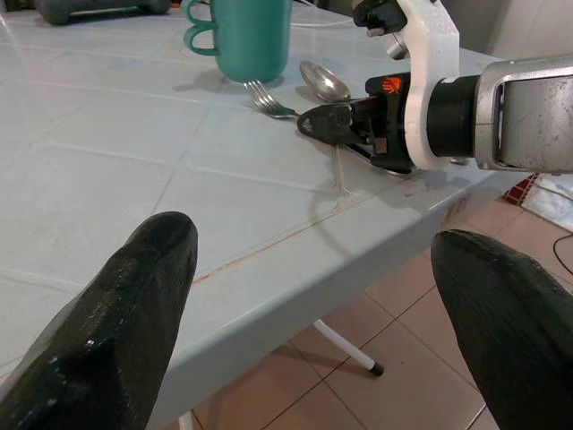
Q1. How far apart, point to point, are the point at (200, 330) and the point at (15, 267)? Use m. Digits only.
A1. 0.097

Q2. Please compute the straight-line distance between the point at (233, 88) and the point at (536, 113). Use m. Digits only.
A2. 0.269

Q3. How distant is the point at (551, 379) from the point at (158, 114)? Use m. Digits only.
A3. 0.316

Q4. what is distance of the point at (15, 267) to the camera
Use m. Digits only.
A4. 0.171

Q5. Estimate how far from the lens the point at (551, 379) is. Use m. Digits only.
A5. 0.058

Q6. Of the point at (158, 114) and the point at (200, 330), which one is farther from the camera?
A6. point at (158, 114)

Q7. Could you estimate how far the point at (233, 88) is from the camera? Use m. Digits only.
A7. 0.361

